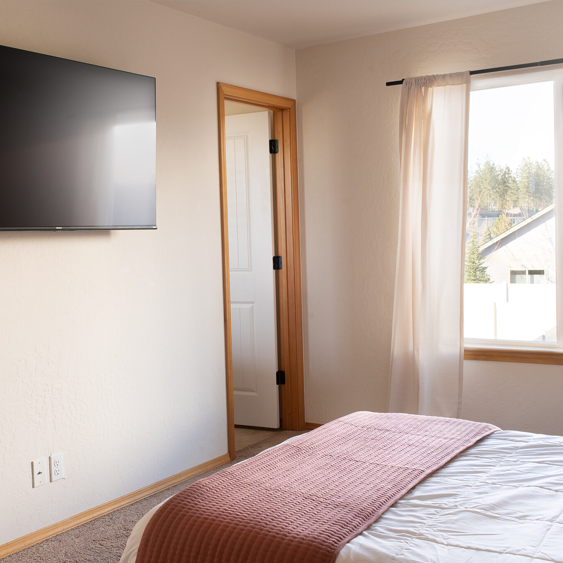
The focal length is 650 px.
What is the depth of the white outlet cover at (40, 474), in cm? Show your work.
Edges: (39, 459), (40, 485)
Actual span ~ 11.1 cm
Span in pixels = sqrt((40 - 39)**2 + (485 - 459)**2) = 26 px
Distance = focal length * actual span / span in pixels = 650 * 11.1 / 26 = 277.5 cm
